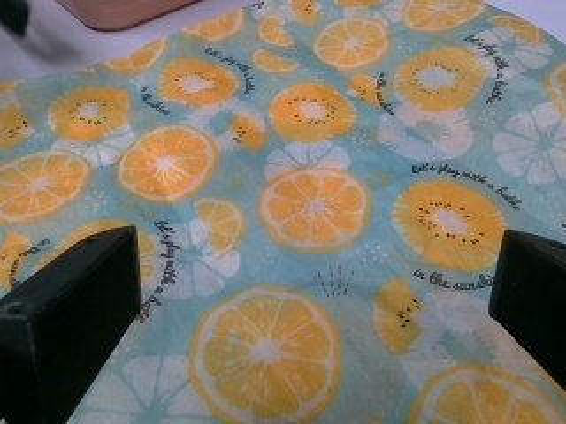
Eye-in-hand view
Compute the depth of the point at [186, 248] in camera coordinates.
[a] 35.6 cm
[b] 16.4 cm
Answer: [b]
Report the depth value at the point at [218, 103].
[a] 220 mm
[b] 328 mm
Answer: [a]
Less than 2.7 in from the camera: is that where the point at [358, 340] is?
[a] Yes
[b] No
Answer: [b]
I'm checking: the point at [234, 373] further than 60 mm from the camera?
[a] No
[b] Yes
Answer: [b]
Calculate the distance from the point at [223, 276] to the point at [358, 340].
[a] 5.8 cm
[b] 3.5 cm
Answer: [a]
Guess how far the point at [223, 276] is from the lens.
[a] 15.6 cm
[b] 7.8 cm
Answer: [a]
